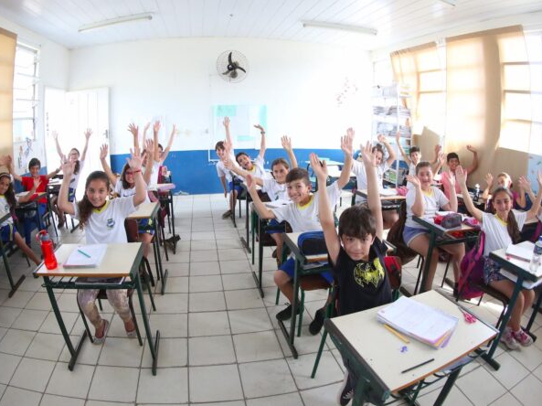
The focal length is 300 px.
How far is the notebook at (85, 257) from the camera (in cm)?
200.4
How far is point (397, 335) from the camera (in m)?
1.374
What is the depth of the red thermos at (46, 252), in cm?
190.4
